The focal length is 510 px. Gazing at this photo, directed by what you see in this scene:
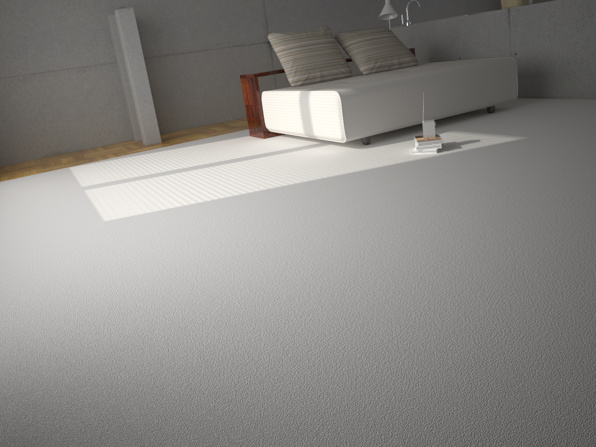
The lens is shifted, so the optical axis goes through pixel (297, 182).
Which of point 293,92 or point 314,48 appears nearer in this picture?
point 293,92

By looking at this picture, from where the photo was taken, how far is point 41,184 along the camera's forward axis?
495 centimetres

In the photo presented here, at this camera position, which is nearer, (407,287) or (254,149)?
(407,287)

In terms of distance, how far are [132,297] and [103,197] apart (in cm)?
209

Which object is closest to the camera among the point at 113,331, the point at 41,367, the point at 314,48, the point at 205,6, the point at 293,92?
the point at 41,367

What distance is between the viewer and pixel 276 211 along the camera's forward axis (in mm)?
3011

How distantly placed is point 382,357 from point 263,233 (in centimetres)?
128

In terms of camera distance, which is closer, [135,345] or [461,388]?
[461,388]

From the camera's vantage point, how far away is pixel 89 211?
144 inches

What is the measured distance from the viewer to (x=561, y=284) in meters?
1.73

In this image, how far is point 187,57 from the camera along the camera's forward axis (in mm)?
7577

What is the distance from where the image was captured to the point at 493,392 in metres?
1.28

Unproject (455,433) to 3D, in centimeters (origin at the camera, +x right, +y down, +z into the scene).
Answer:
(36, 57, 117)

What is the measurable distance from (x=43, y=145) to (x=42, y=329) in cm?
556

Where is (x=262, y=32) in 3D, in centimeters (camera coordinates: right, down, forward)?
(-55, -235, 807)

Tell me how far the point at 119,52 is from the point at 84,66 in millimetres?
558

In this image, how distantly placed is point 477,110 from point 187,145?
3282 millimetres

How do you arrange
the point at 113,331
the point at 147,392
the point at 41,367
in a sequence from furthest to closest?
the point at 113,331, the point at 41,367, the point at 147,392

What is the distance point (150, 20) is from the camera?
7.25 meters

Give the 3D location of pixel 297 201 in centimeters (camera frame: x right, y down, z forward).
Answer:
(0, 12, 316)

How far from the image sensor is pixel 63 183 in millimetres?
4842

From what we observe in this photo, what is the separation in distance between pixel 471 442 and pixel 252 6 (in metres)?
7.62

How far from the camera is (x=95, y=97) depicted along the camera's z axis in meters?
7.07
